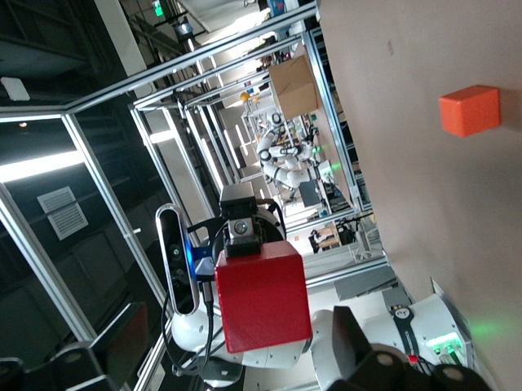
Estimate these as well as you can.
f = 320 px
distance from fingertips to the red block @ (262, 287) ... 11 centimetres
